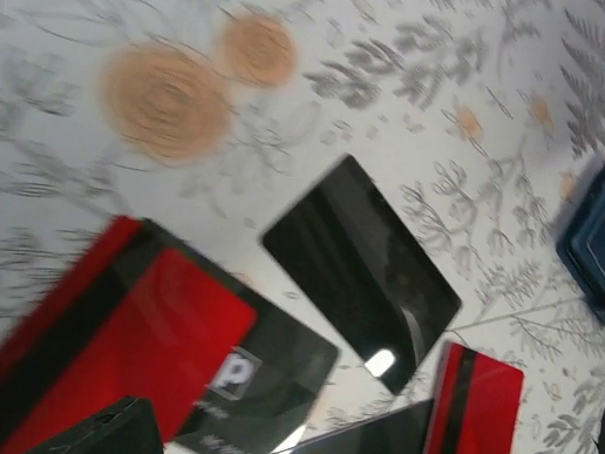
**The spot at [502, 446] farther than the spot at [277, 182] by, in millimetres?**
31 millimeters

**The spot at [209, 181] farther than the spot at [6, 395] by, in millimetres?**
32 millimeters

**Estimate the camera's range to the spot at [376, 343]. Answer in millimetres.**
198 millimeters

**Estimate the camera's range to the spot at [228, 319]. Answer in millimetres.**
173 millimeters

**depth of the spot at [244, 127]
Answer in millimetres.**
185 millimeters

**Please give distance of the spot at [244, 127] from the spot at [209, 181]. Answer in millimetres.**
24 millimeters

